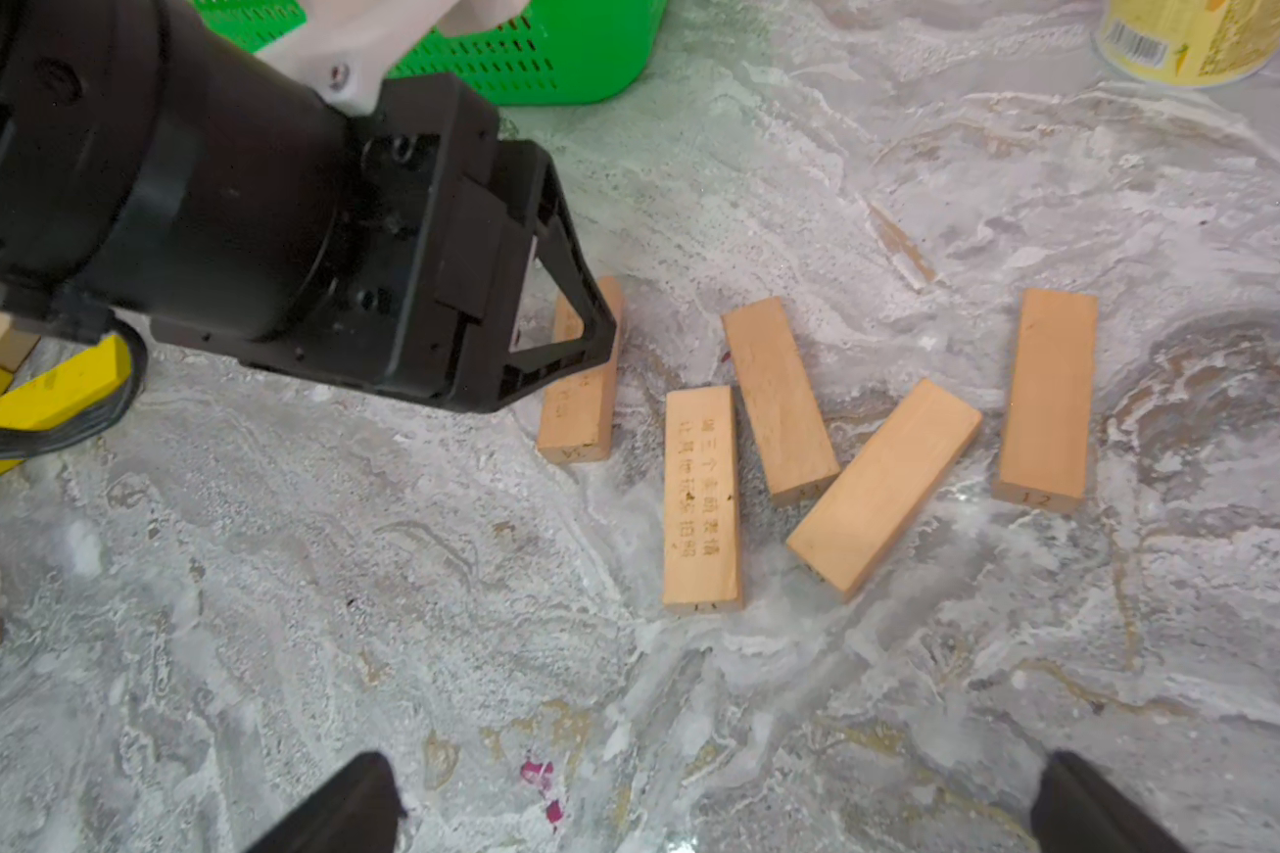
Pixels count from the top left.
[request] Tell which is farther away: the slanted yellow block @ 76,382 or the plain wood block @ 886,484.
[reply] the slanted yellow block
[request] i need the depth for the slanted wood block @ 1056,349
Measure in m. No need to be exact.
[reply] 0.23 m
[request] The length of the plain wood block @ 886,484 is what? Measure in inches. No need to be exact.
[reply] 3 in
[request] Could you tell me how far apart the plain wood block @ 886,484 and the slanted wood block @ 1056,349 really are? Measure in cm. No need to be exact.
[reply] 8 cm
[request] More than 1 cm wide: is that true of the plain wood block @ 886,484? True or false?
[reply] true
